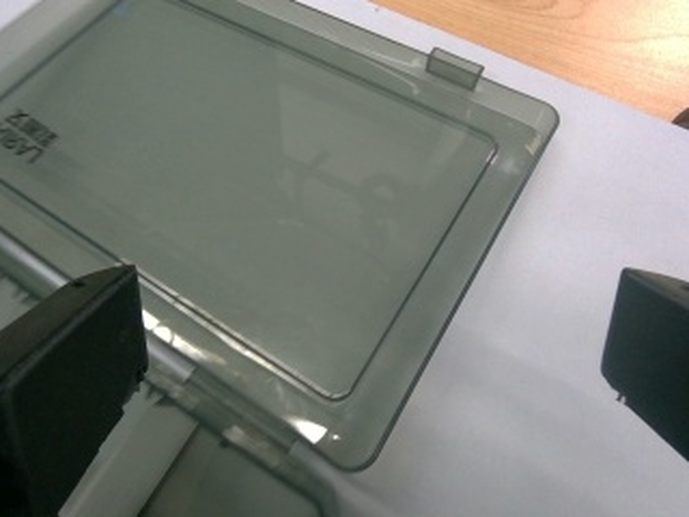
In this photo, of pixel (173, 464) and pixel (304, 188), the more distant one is pixel (304, 188).
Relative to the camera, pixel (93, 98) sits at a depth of one hundred ninety-two millimetres.
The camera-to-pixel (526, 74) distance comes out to one hundred seventy-nine millimetres.
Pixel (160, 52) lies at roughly one hundred ninety-eight millimetres from the camera.
